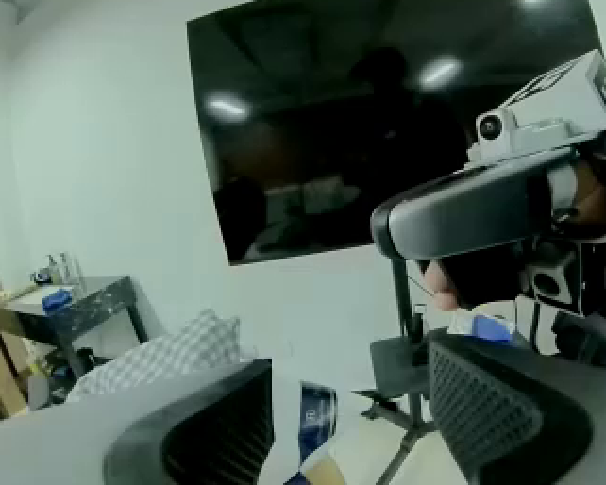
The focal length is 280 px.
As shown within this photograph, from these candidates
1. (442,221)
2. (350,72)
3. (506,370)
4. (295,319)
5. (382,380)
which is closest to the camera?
(506,370)

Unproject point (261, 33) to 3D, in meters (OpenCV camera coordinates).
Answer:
(-0.124, -0.532, 0.623)

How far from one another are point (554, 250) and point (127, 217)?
1667 mm

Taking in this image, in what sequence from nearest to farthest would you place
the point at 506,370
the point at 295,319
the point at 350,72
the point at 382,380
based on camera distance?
1. the point at 506,370
2. the point at 350,72
3. the point at 382,380
4. the point at 295,319

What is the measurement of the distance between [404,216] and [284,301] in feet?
4.056

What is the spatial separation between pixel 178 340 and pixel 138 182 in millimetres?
1188

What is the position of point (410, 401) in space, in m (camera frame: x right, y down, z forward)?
(0.397, 0.632, 1.007)

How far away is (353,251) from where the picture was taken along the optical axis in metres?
1.182

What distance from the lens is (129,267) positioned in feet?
4.863

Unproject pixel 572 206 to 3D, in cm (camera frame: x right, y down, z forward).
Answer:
(14.5, -1.5, 11.3)

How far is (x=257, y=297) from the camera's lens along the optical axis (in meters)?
1.338

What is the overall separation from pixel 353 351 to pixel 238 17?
136.3 centimetres

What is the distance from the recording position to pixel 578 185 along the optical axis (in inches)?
4.23

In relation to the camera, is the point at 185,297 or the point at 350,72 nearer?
the point at 350,72

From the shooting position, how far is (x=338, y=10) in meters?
0.573

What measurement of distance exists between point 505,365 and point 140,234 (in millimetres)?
1616

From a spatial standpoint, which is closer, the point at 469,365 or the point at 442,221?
the point at 469,365

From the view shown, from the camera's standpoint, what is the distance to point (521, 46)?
49.8 centimetres

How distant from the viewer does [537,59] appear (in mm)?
497

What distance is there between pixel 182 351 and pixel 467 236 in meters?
0.434

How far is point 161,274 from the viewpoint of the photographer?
4.716ft

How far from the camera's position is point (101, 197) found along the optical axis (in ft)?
4.674

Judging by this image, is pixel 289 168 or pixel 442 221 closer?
pixel 442 221
